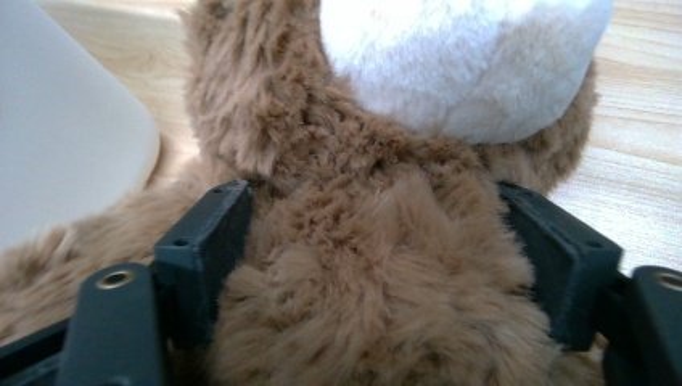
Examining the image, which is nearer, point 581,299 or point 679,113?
point 581,299

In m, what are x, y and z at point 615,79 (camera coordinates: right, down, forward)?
(0.133, -0.055, 0.168)

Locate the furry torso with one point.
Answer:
(378,266)

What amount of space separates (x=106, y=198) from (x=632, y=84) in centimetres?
25.5

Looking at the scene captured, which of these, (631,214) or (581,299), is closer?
(581,299)

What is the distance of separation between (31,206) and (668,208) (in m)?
0.254

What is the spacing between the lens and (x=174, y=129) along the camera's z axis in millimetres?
207

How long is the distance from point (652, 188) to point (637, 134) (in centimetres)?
2.7

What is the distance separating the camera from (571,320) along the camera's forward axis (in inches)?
2.74

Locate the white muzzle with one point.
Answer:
[468, 66]

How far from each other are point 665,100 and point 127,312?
0.220m

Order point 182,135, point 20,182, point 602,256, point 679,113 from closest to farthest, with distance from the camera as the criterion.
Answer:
point 602,256, point 20,182, point 679,113, point 182,135

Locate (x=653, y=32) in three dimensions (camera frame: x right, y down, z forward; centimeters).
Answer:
(15.6, -8.0, 17.4)

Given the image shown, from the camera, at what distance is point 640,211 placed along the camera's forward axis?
0.473 feet

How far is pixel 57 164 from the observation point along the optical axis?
0.449ft

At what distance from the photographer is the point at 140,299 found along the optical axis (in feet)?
0.196

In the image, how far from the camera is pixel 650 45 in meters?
0.171

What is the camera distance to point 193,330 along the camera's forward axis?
0.071m

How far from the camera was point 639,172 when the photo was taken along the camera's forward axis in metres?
0.150
